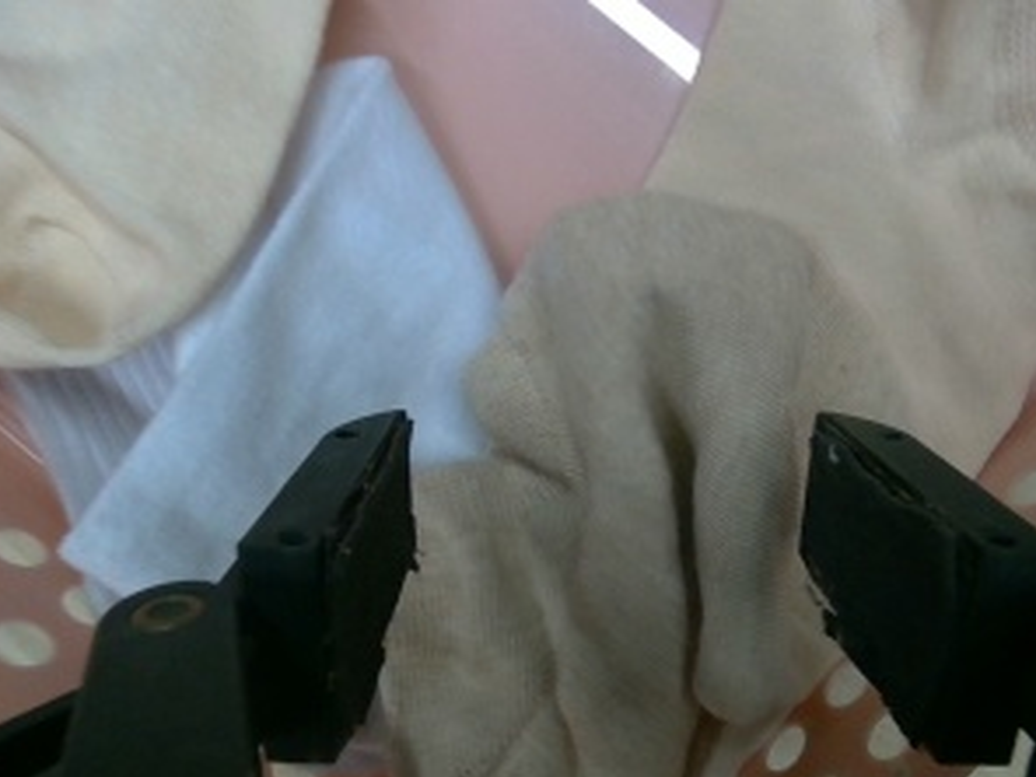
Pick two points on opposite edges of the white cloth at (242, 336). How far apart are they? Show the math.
Physical span ≈ 8.8 cm
Edges: (35, 435), (471, 228)
Apparent span = √((471 − 35)² + (435 − 228)²) = 483 px
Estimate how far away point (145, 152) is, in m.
0.116
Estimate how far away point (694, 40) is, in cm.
13.8
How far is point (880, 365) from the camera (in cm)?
13.4
